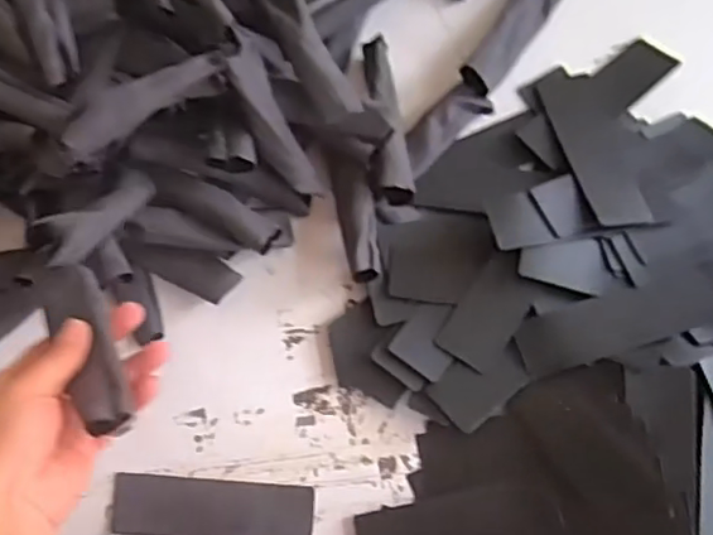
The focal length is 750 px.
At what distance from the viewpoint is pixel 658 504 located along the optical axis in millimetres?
546

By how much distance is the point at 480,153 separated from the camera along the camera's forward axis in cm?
66.7

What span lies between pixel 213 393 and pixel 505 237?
256mm

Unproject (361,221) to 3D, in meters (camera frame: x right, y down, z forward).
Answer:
(0.002, -0.035, 0.593)

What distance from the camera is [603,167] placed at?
636 mm

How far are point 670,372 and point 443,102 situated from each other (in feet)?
0.90

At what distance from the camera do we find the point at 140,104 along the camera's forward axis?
0.49m

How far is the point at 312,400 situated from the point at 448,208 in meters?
0.20

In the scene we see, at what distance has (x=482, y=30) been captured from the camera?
67.7cm

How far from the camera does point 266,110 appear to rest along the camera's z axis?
21.97 inches

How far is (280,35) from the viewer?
0.56 meters

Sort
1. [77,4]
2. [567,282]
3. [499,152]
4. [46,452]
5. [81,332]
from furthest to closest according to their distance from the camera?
[499,152] > [567,282] > [77,4] > [81,332] > [46,452]

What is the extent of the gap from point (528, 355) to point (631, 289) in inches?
3.62

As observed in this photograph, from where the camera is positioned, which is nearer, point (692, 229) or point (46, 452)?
point (46, 452)

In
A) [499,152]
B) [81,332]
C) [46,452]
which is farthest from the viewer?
[499,152]

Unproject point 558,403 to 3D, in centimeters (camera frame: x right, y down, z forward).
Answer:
(15.2, 10.5, 58.4)

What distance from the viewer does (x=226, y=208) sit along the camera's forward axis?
564 millimetres

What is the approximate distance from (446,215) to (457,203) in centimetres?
3.6

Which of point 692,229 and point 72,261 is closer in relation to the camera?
point 72,261

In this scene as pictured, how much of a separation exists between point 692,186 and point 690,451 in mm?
215

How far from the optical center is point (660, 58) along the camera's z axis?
0.69 metres

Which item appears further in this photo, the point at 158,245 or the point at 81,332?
the point at 158,245

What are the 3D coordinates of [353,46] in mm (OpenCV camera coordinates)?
(-5, -187, 661)
